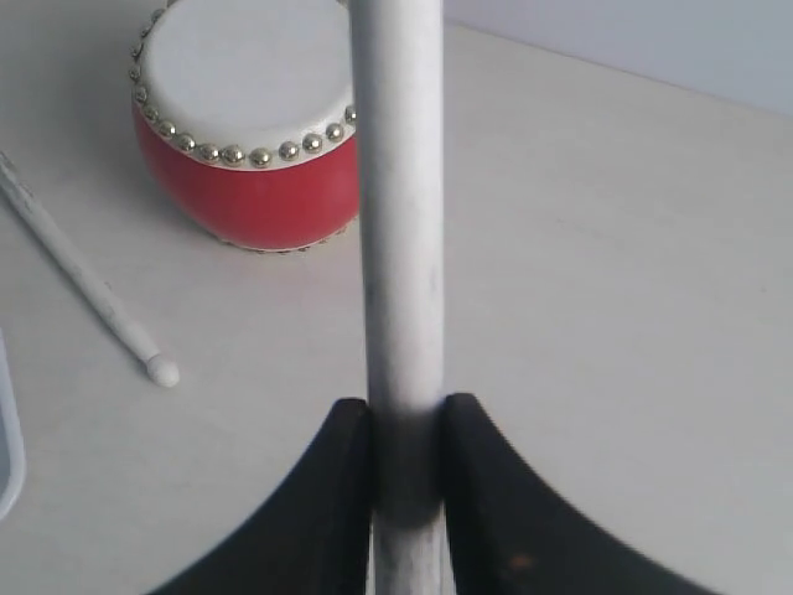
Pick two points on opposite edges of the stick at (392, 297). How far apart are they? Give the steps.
True size ~ 1.3 cm
Opposite edges: (365, 297), (442, 297)
Apparent size = 442 - 365 = 77 px
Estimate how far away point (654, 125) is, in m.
0.426
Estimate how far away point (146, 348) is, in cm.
34.0
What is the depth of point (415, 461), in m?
0.106
